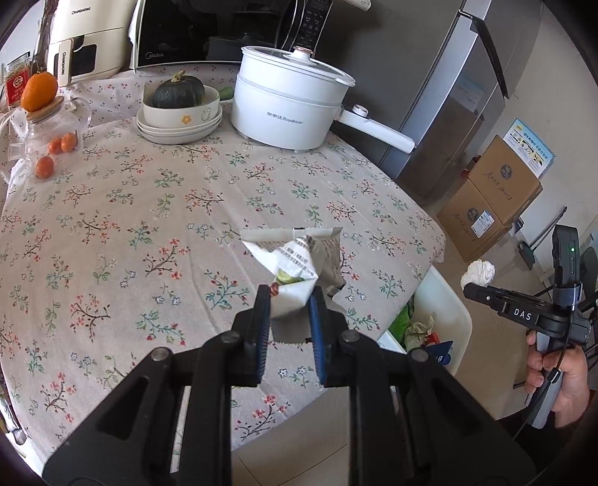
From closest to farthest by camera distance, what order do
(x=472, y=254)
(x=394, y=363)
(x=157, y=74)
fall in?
1. (x=394, y=363)
2. (x=157, y=74)
3. (x=472, y=254)

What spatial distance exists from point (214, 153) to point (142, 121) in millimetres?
156

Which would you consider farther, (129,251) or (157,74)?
(157,74)

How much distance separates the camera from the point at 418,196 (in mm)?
857

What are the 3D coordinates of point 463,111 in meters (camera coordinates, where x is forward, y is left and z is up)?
(0.482, -0.543, 0.384)

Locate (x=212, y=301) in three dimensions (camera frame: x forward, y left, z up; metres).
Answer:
(0.221, 0.079, -0.068)

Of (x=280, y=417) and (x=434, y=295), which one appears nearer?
(x=280, y=417)

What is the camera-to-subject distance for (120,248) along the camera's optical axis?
0.717 feet

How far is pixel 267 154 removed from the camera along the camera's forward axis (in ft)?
1.352

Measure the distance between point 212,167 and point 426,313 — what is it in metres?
0.550

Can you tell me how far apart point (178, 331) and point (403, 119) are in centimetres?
66.8

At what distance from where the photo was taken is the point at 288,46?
44.0 cm

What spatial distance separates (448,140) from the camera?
1.907ft

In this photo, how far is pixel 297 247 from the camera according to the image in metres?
0.116

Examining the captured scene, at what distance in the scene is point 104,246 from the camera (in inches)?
8.28

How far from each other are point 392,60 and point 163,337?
77.1 cm

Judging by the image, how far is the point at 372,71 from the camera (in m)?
0.528
